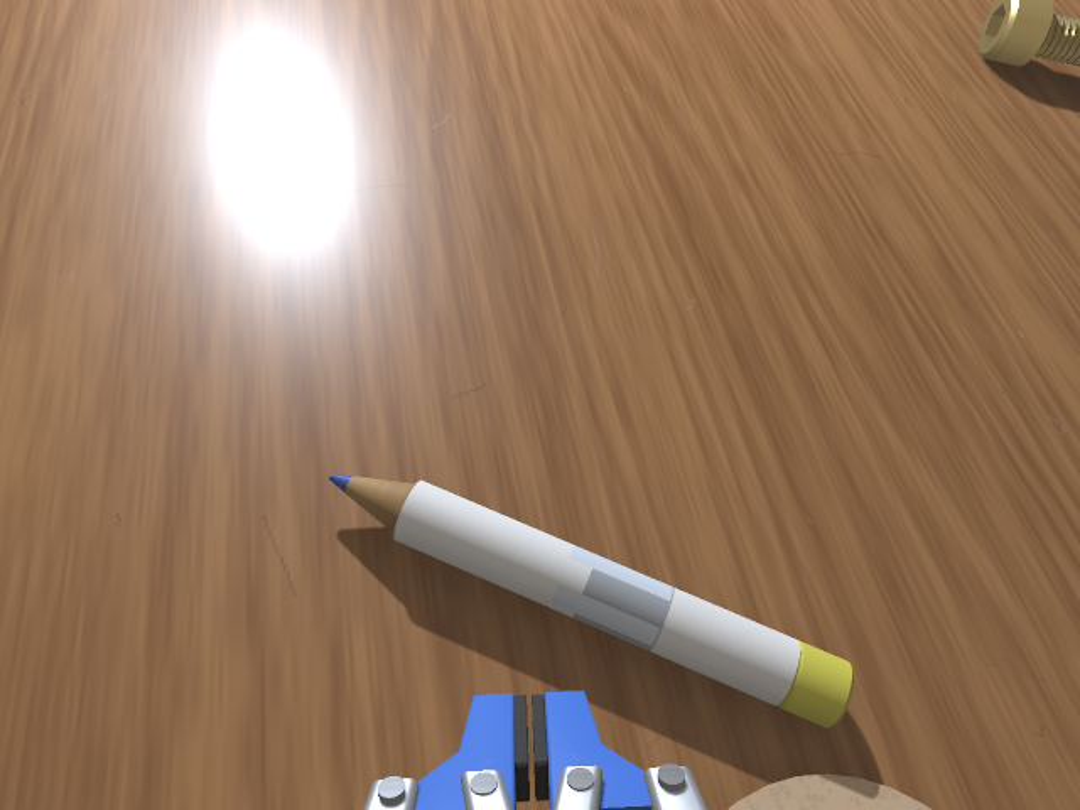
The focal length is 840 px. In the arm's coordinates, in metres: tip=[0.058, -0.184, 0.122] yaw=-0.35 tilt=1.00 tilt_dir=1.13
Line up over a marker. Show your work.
Marker: at (610, 598)
Going straight down, the gripper lands at: (509, 758)
Offset right in the picture: about 0.024 m
Offset up in the picture: about 0.032 m
Picture right, in the arm's axes = (cos(yaw), sin(yaw)) = (cos(-0.35), sin(-0.35)) = (0.939, -0.343)
Picture up, in the arm's axes = (-sin(yaw), cos(yaw)) = (0.343, 0.939)
Move = offset right * picture right + offset up * picture up = 0.024 * (0.939, -0.343) + 0.032 * (0.343, 0.939) = (0.034, 0.022) m
Target = tip + move = (0.058, -0.184) + (0.034, 0.022) = (0.092, -0.162) m
Distance to move = sqrt(0.034^2 + 0.022^2) = 0.040 m
Lined up already (within 0.02 m)? 0.040 >= 0.02, so no
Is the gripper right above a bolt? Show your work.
Bolt: at (1030, 32)
Going straight down, the gripper lands at: (509, 758)
Offset right in the picture: about 0.249 m
Offset up in the picture: about 0.310 m
Picture right, in the arm's axes = (cos(yaw), sin(yaw)) = (cos(-0.35), sin(-0.35)) = (0.939, -0.343)
Picture up, in the arm's axes = (-sin(yaw), cos(yaw)) = (0.343, 0.939)
Move = offset right * picture right + offset up * picture up = 0.249 * (0.939, -0.343) + 0.310 * (0.343, 0.939) = (0.340, 0.206) m
Target = tip + move = (0.058, -0.184) + (0.340, 0.206) = (0.398, 0.022) m
Distance to move = sqrt(0.340^2 + 0.206^2) = 0.398 m
Lined up (within 0.02 m)? 0.398 >= 0.02, so no
